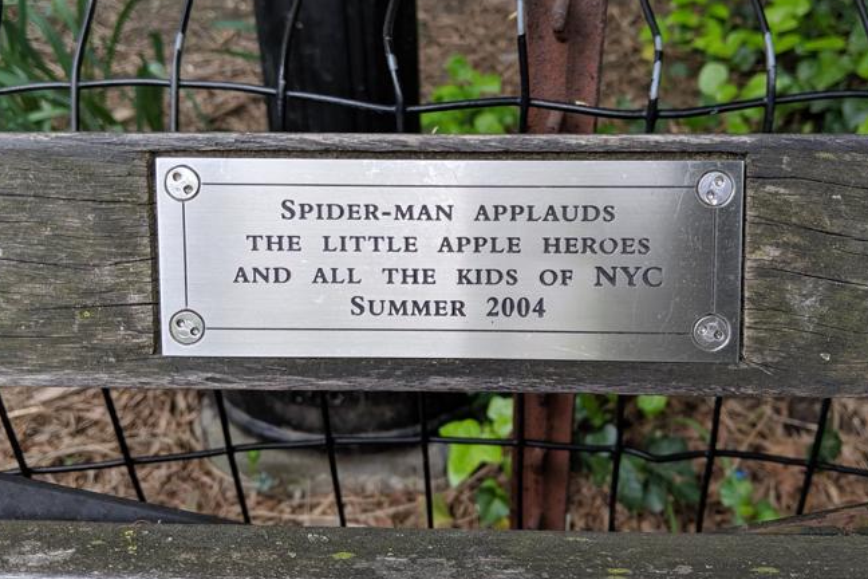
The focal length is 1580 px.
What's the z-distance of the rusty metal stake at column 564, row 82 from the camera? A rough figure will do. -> 530 mm
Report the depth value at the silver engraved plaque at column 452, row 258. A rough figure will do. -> 491 mm
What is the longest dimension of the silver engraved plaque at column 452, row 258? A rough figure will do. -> 181 mm
